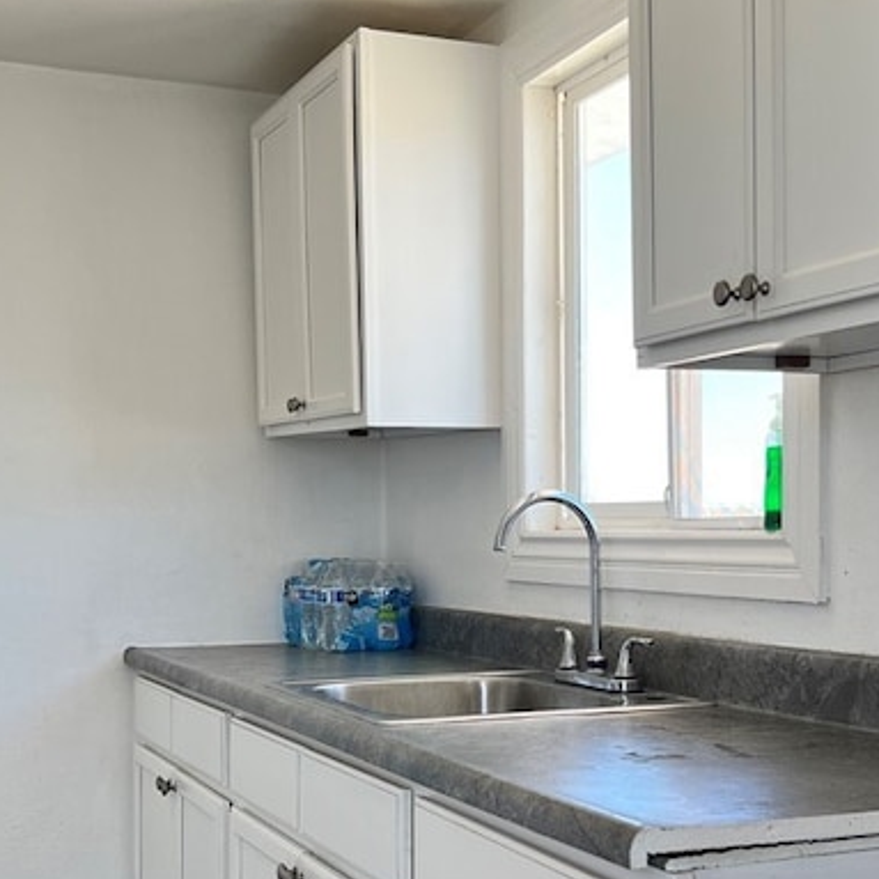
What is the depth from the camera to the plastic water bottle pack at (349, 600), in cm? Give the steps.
Opposite edges: (281, 606), (416, 606)
Physical size parallel to the image plane ≈ 30.9 cm
Size in pixels = 416 − 281 = 135 px
Focal length ≈ 1480 px
Distance = focal length × physical size ÷ size in pixels = 1480 × 30.9 ÷ 135 = 338.8 cm
